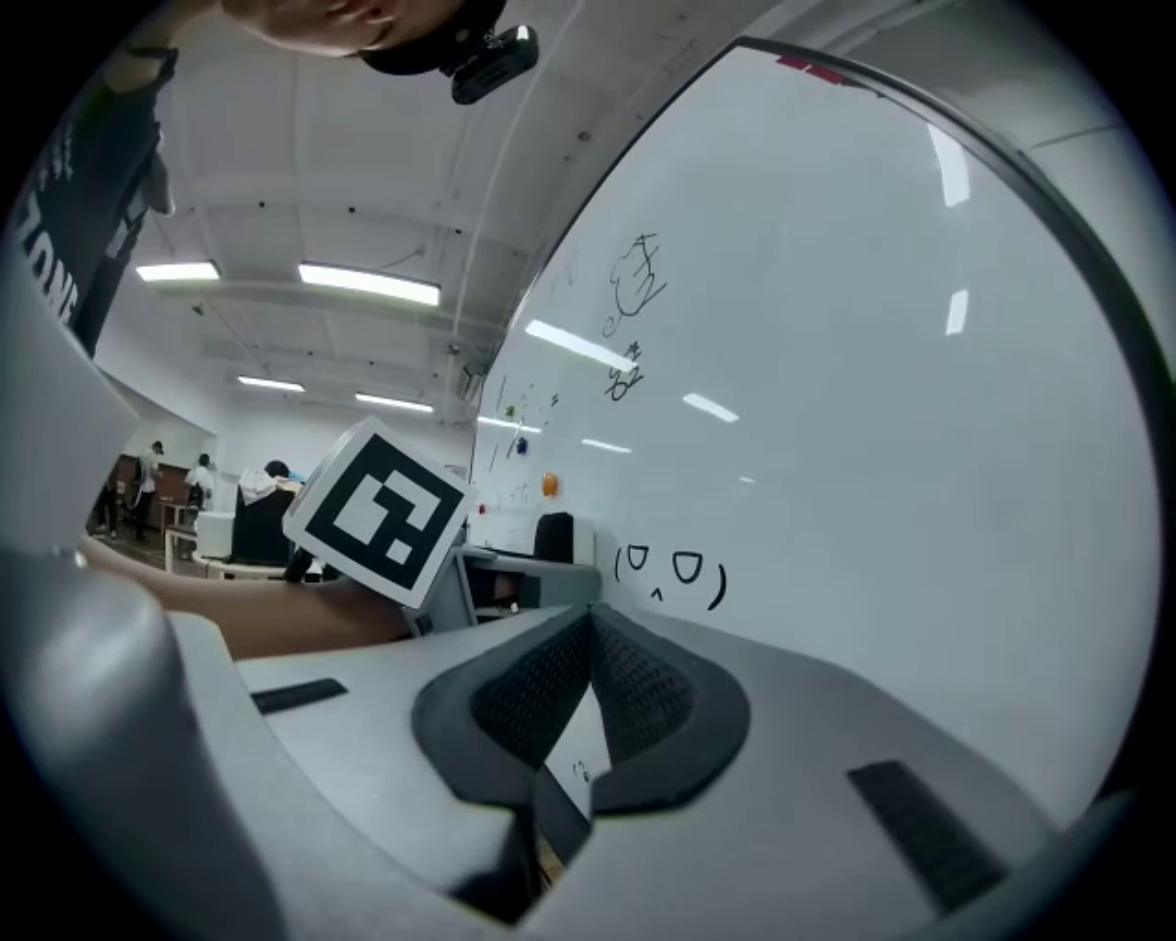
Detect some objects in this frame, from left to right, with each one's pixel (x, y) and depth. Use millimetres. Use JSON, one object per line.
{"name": "black and white marker cube", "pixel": [377, 510], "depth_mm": 100}
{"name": "gray desk", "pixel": [449, 605], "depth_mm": 113}
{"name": "fluorescent ceiling light", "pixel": [541, 329], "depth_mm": 470}

